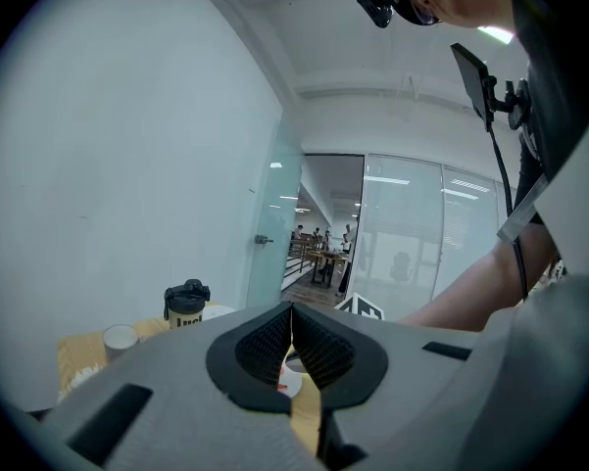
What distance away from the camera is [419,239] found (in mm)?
1524

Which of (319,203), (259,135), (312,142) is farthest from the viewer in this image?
(319,203)

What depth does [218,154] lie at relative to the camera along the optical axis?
0.80 m

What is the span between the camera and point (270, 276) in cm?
160.2

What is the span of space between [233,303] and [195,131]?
1.29 m

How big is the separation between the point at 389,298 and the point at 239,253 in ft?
5.96

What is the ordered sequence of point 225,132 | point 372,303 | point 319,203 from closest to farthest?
point 225,132 < point 372,303 < point 319,203

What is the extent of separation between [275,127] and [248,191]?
0.81 meters

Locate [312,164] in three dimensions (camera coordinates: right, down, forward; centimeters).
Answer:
(32.1, -127.1, 249.2)

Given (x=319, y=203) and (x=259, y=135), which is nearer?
(x=259, y=135)

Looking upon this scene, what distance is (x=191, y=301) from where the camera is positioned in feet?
0.86

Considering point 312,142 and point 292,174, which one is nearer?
point 292,174

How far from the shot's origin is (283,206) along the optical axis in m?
1.68

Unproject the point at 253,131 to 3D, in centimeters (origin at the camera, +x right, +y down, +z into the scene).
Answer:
(-34.0, -86.3, 104.6)

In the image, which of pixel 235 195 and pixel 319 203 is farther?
pixel 319 203

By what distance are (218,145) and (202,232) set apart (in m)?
0.56

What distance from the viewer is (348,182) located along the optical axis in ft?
8.73

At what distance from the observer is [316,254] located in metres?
3.40

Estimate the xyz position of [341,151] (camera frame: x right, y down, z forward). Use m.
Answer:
(0.667, -1.183, 1.857)

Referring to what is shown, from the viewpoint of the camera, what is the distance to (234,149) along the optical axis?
91.7 cm

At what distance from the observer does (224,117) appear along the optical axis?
75.5cm

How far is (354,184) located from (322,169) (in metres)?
0.67

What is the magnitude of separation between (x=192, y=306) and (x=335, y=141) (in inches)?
93.25
